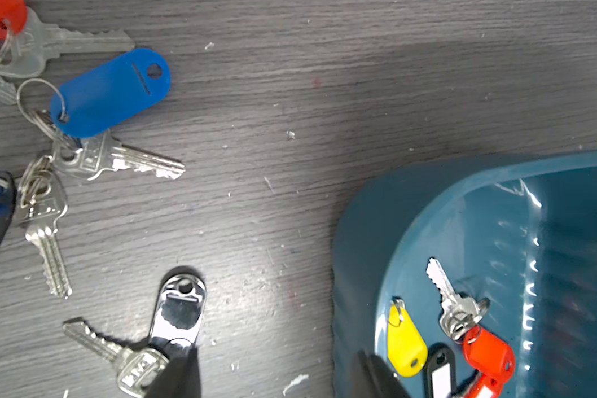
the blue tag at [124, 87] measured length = 2.0 inches
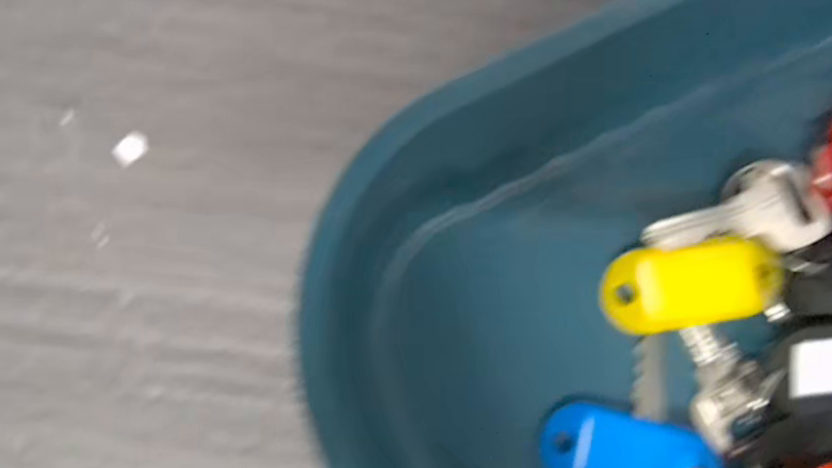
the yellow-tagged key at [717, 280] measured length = 2.0 inches
